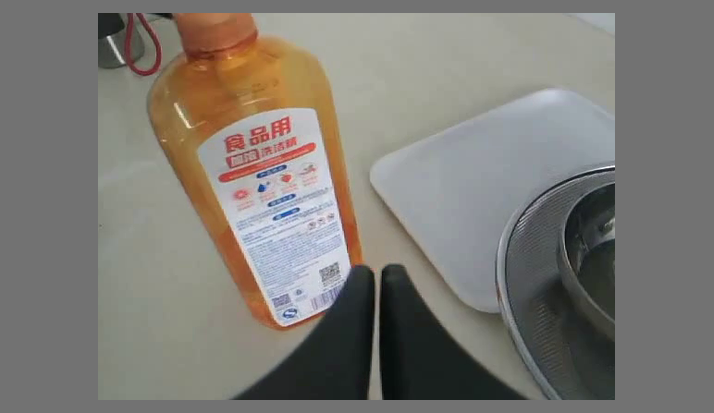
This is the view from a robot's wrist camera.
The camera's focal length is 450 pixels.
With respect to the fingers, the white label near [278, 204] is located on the left.
